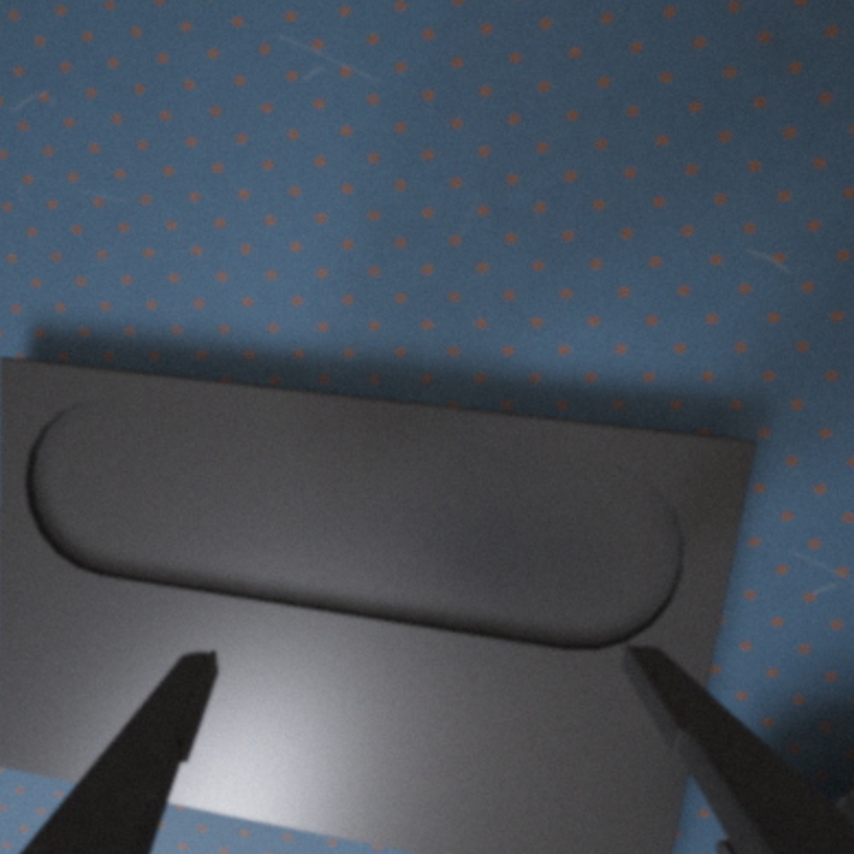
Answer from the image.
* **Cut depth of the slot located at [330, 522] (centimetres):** 0.3
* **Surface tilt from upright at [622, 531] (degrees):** 90
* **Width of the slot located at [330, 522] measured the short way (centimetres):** 4.7
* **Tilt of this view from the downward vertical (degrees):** 5
